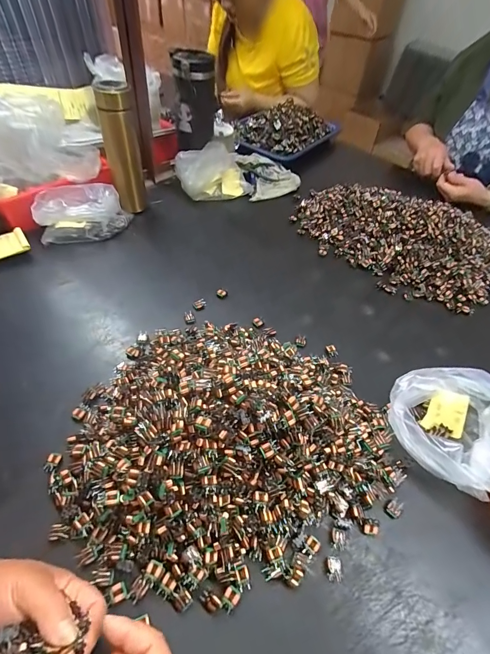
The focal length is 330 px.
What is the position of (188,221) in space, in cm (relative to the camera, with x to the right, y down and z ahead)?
(-12.5, -23.3, 73.7)

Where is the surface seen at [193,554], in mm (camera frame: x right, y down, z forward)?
(-49, 219, 322)

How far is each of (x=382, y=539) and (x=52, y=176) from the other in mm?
772

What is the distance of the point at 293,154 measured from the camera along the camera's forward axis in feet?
3.002

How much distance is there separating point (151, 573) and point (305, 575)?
151 millimetres

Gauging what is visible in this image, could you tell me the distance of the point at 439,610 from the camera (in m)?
0.330

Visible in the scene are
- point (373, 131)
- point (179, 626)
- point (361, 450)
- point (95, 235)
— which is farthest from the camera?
point (373, 131)

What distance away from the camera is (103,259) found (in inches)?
26.11

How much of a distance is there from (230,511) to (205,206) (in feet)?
2.106

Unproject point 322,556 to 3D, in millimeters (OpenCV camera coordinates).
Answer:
(81, 239, 349)

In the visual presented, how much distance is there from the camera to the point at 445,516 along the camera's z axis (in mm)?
389

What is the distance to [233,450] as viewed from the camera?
343 millimetres

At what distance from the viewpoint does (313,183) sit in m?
1.016

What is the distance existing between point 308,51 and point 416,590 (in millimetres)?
1280

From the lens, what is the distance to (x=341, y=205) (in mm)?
728

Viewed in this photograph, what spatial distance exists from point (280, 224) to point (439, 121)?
54.8cm

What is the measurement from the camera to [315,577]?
337mm

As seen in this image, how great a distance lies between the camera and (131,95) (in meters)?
0.563

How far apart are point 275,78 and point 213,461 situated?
1.264 metres

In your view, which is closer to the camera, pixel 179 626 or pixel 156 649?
pixel 156 649

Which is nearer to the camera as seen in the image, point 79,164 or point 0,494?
point 0,494

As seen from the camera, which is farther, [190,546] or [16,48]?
[16,48]

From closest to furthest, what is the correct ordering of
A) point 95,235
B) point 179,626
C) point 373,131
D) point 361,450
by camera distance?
point 179,626 < point 361,450 < point 95,235 < point 373,131
